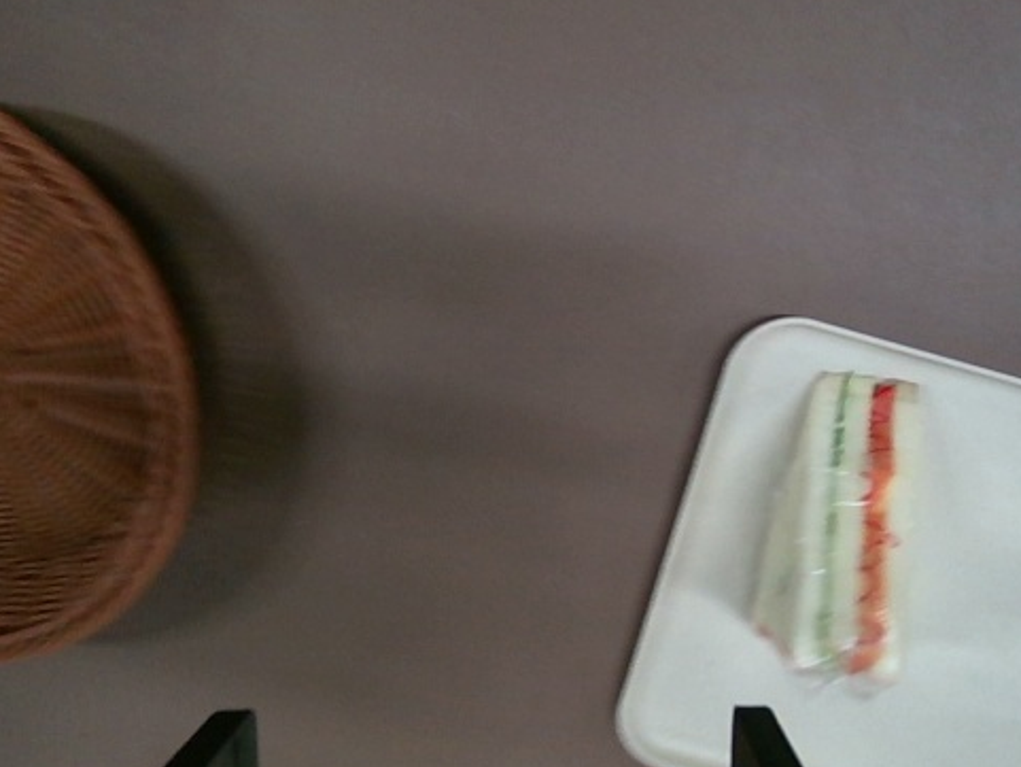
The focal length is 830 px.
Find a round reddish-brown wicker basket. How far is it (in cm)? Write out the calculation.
Location: (62, 385)
Endpoints: (62, 160), (62, 644)
Size in the image = 644 - 160 = 484 px
Real size ≈ 23.8 cm
Distance from the camera = focal length · real size / size in the image = 830 · 23.8 / 484 = 40.8 cm
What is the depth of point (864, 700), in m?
0.441
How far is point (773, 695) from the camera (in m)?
0.444
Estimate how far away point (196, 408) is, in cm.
39.7
